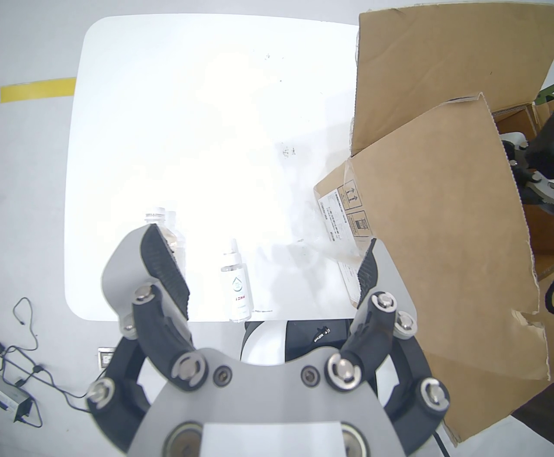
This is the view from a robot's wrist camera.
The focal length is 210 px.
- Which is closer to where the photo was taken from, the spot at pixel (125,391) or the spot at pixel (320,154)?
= spot at pixel (125,391)
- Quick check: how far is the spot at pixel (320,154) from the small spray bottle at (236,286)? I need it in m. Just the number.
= 0.287
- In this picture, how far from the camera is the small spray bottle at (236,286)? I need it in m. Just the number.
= 0.338
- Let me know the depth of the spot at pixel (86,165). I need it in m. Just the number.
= 0.363
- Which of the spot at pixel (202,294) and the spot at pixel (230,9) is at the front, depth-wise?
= spot at pixel (202,294)
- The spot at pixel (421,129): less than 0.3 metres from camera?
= Yes
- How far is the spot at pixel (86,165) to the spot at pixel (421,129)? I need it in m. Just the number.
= 0.500
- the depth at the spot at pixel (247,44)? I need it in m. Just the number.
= 0.386
